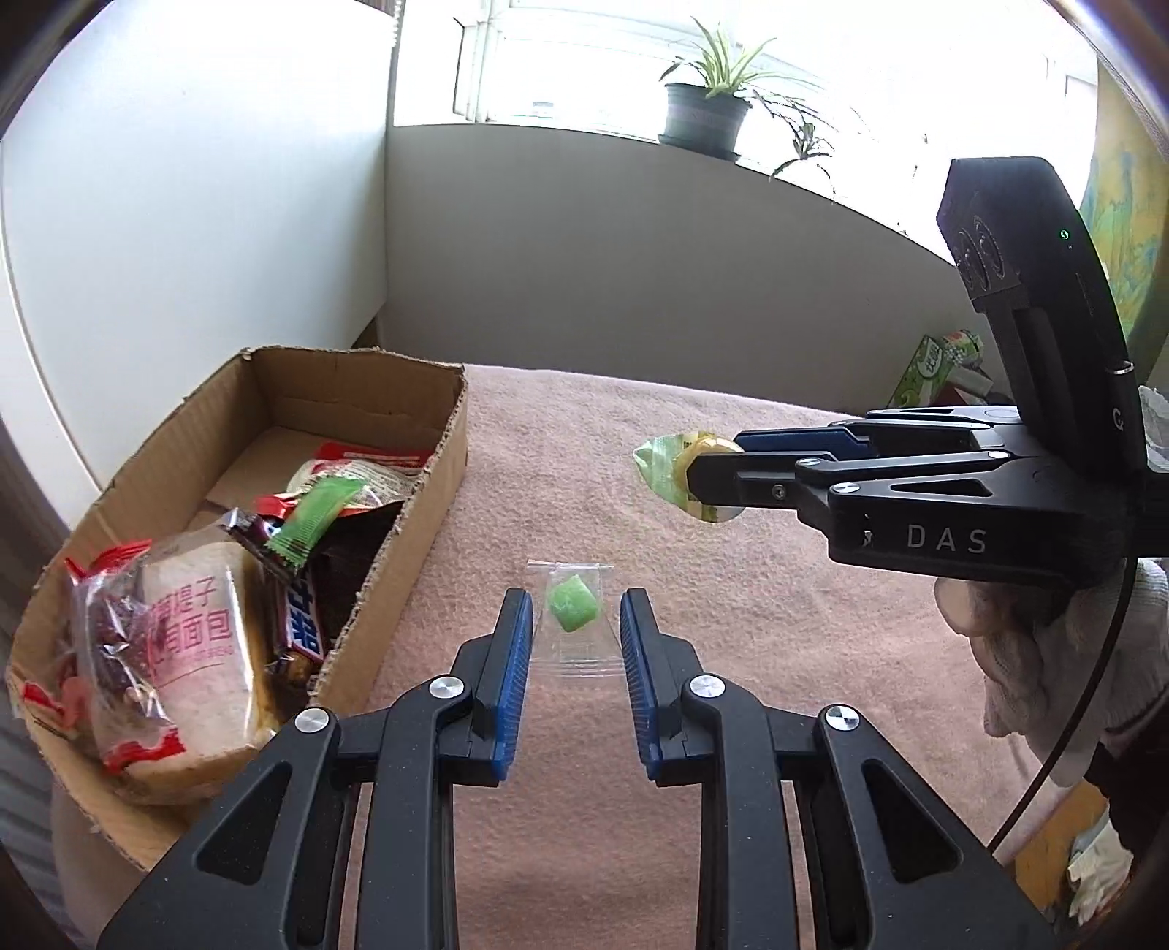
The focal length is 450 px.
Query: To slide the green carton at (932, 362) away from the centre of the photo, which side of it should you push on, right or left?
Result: left
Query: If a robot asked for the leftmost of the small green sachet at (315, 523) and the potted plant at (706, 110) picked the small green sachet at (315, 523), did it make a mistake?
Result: no
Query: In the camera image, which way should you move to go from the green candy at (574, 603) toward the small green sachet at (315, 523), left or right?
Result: left
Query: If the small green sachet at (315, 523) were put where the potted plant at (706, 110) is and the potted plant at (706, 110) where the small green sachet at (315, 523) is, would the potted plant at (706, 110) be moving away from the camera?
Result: no
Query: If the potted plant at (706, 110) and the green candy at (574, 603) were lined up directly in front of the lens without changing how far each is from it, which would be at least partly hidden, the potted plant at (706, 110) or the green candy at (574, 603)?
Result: the potted plant
